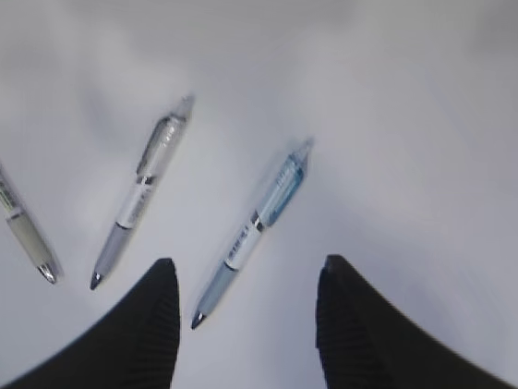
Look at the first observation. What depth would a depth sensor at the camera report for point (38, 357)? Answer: 344 millimeters.
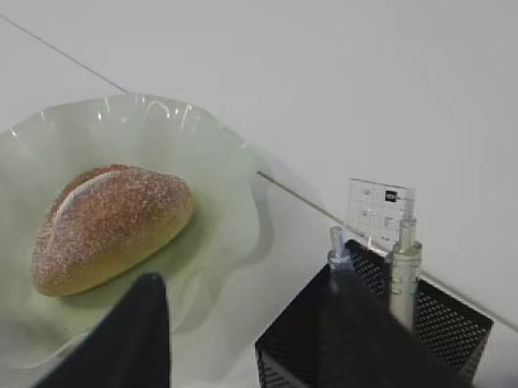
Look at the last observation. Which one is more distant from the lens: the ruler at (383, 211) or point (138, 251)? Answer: Point (138, 251).
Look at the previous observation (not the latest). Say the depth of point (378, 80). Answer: 268 millimeters.
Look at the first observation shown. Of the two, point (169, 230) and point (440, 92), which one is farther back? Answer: Point (169, 230).
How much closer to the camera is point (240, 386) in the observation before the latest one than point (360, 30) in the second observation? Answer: 279 millimeters.
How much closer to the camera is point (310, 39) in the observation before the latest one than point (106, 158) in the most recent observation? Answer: 208 millimeters.
